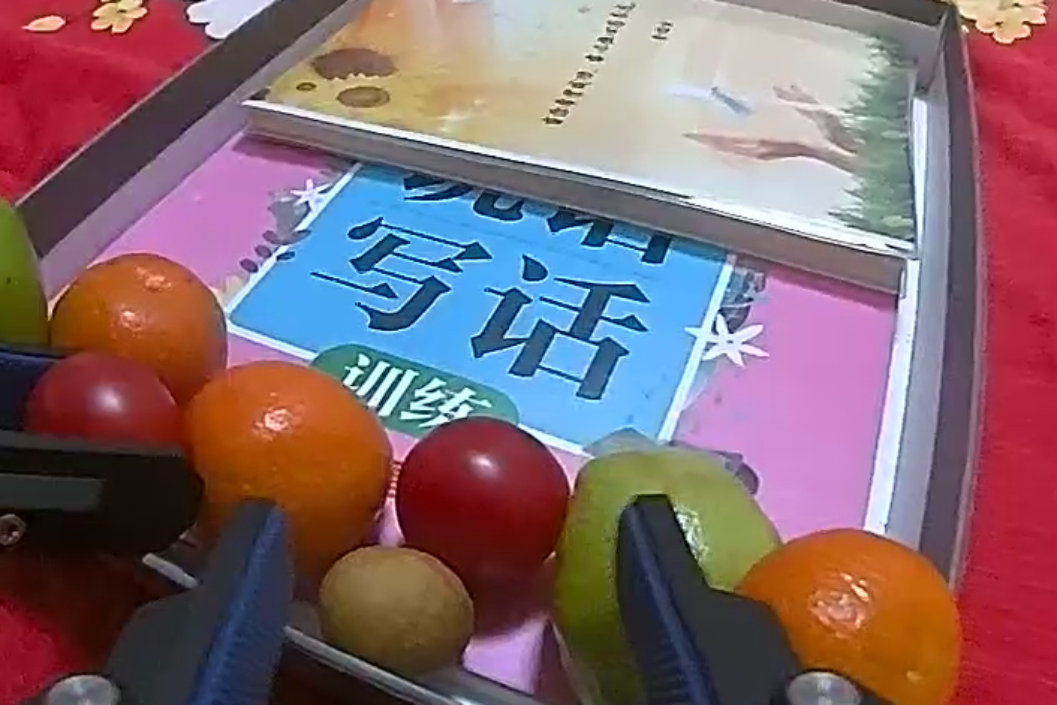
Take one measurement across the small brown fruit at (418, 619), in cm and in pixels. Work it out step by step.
True size ≈ 2.6 cm
Opposite edges: (327, 576), (469, 643)
Apparent size = sqrt((469 - 327)^2 + (643 - 576)^2) = 157 px
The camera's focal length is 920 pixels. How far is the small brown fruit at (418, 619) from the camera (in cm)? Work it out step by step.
Depth = focal length * true size / apparent size = 920 * 2.6 / 157 = 15.2 cm
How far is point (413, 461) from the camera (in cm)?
16.4
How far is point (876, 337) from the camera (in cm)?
21.5
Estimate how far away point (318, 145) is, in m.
0.276
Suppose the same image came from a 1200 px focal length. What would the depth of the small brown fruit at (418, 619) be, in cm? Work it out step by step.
Depth = focal length * true size / apparent size = 1200 * 2.6 / 157 = 19.9 cm
